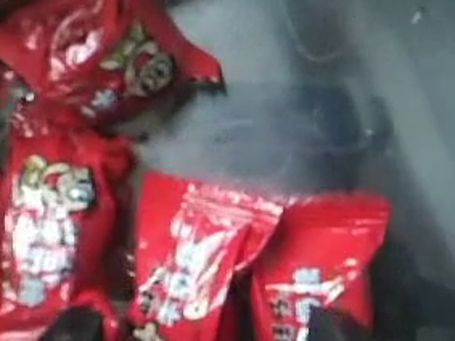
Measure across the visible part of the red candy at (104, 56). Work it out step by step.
Actual size ~ 2.8 cm
Edges: (45, 109), (160, 7)
Size in the image = sqrt((160 - 45)**2 + (109 - 7)**2) = 154 px
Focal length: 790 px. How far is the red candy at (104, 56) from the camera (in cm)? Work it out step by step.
Distance from the camera = focal length * actual size / size in the image = 790 * 2.8 / 154 = 14.4 cm
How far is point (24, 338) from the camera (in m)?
0.132
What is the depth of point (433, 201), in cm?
14.2
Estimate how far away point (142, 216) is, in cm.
13.0
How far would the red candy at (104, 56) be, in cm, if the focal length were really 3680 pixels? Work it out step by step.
Distance from the camera = focal length * actual size / size in the image = 3680 * 2.8 / 154 = 66.9 cm
